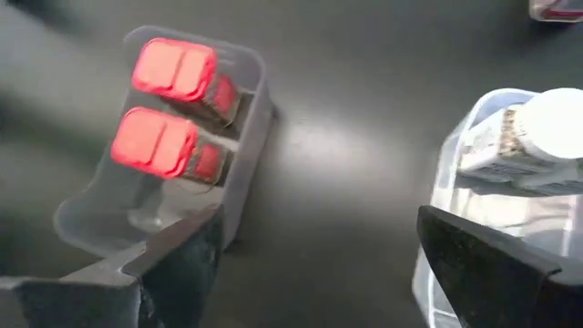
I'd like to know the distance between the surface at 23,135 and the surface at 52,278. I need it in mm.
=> They're about 184 mm apart.
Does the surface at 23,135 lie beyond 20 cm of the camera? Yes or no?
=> Yes.
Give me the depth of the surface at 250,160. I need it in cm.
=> It's 29.4 cm away.
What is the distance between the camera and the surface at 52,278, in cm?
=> I'd estimate 33.5 cm.
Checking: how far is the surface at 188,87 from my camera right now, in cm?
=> About 25.4 cm.
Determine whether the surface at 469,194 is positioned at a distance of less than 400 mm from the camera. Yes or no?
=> Yes.
